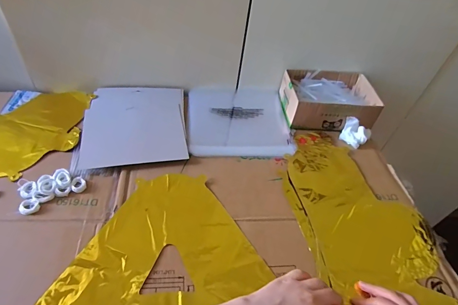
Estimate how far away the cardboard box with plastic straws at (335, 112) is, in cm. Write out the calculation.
Edges: (279, 98), (383, 103)
Actual span ~ 23.1 cm
Span in pixels = sqrt((383 - 279)**2 + (103 - 98)**2) = 104 px
Focal length ~ 300 px
Depth = focal length * actual span / span in pixels = 300 * 23.1 / 104 = 66.6 cm
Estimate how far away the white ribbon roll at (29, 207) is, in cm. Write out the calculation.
Edges: (18, 207), (40, 207)
Actual span ~ 3.4 cm
Span in pixels = 40 - 18 = 22 px
Depth = focal length * actual span / span in pixels = 300 * 3.4 / 22 = 46.4 cm
